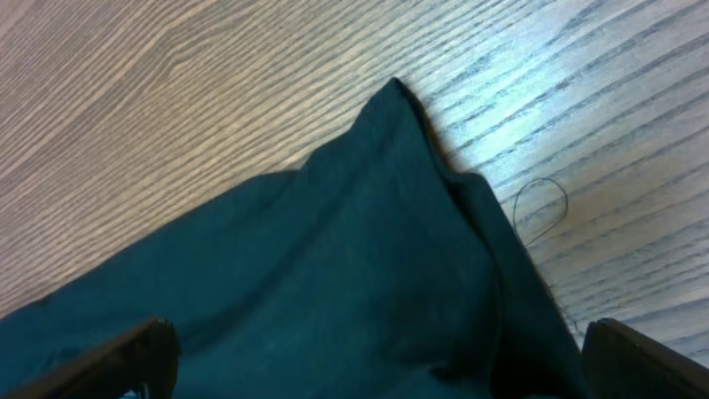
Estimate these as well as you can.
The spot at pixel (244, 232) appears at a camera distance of 0.236 m.
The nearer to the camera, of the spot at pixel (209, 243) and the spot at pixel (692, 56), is the spot at pixel (692, 56).
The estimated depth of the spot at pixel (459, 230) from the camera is 0.189 m.
